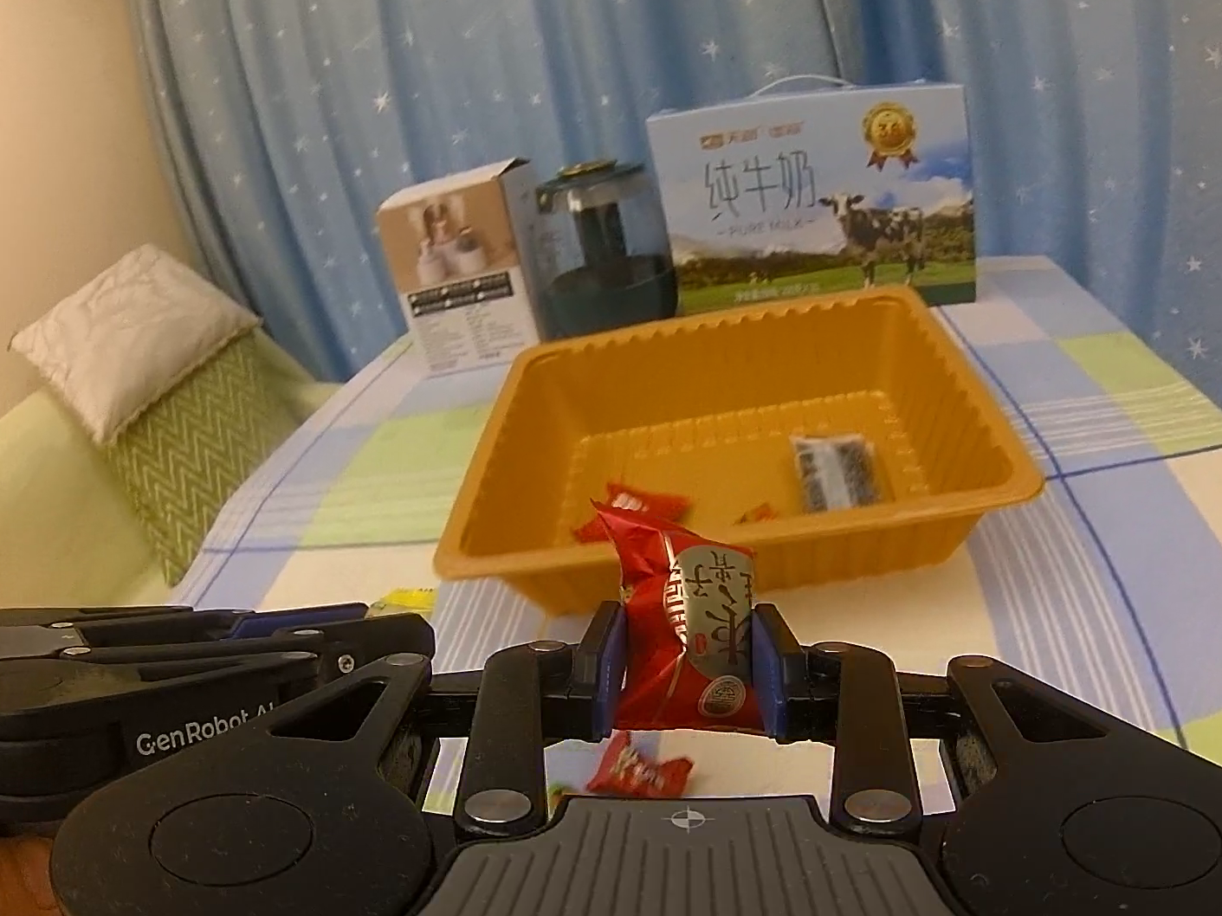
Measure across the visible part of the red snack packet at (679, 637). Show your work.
Actual span ≈ 4.4 cm
Opposite edges: (674, 523), (683, 727)
Span in pixels = sqrt((683 - 674)^2 + (727 - 523)^2) = 204 px
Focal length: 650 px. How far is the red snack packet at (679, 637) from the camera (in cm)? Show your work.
Distance from the camera = focal length * actual span / span in pixels = 650 * 4.4 / 204 = 14.0 cm
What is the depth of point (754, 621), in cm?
12.6
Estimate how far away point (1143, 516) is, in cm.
29.2
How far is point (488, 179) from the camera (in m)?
0.53
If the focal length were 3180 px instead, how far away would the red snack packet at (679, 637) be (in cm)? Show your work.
Distance from the camera = focal length * actual span / span in pixels = 3180 * 4.4 / 204 = 68.6 cm
